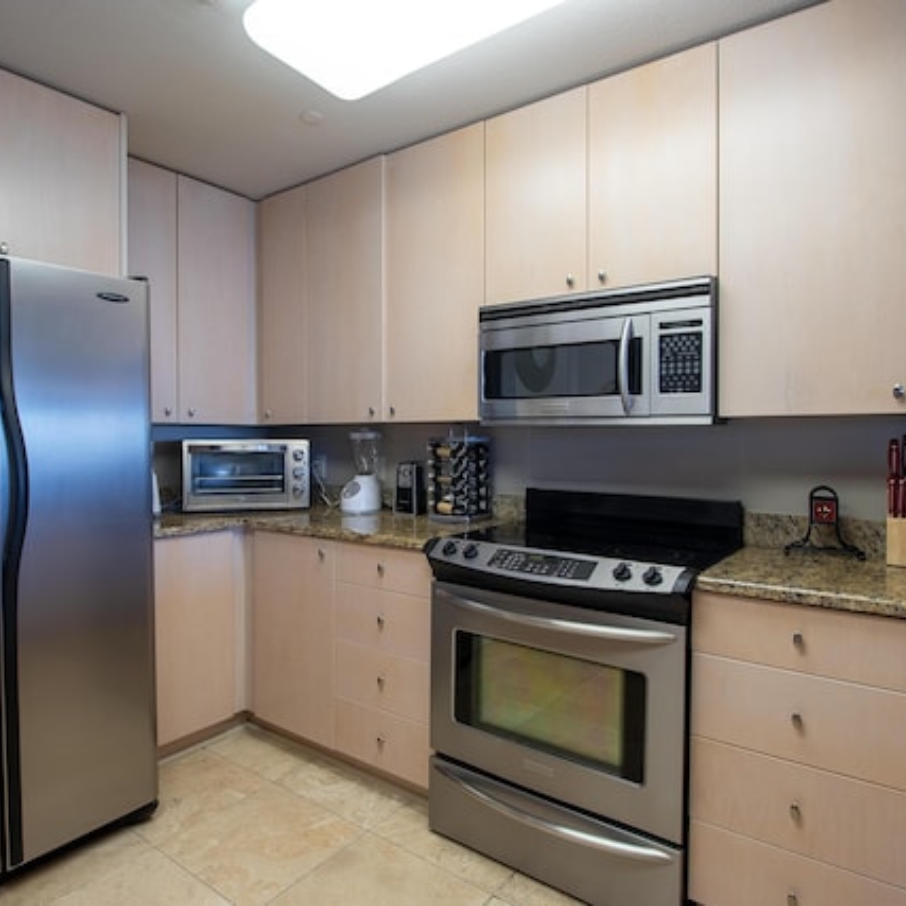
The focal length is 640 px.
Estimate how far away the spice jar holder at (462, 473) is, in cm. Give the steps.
Endpoints: (467, 434), (467, 522)
True size ≈ 35.8 cm
Apparent size = 522 - 434 = 88 px
Distance from the camera = focal length * true size / apparent size = 640 * 35.8 / 88 = 260.4 cm
